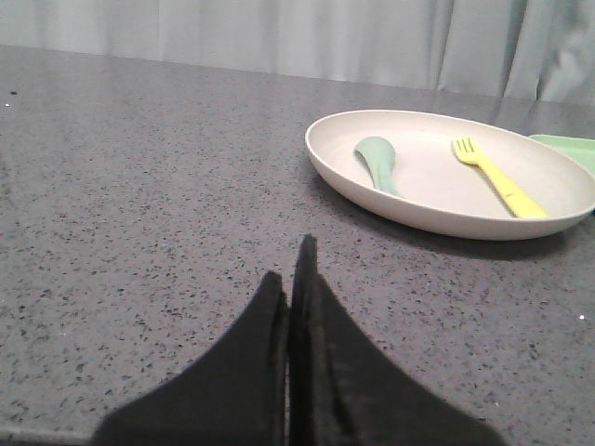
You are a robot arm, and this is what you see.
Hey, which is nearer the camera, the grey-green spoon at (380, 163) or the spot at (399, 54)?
That would be the grey-green spoon at (380, 163).
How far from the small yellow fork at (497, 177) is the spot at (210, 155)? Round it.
My estimate is 24 centimeters.
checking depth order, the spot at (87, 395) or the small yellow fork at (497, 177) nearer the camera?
The spot at (87, 395) is closest.
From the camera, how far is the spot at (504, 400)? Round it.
Roughly 19 centimeters from the viewpoint.
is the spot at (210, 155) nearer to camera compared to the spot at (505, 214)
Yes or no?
No
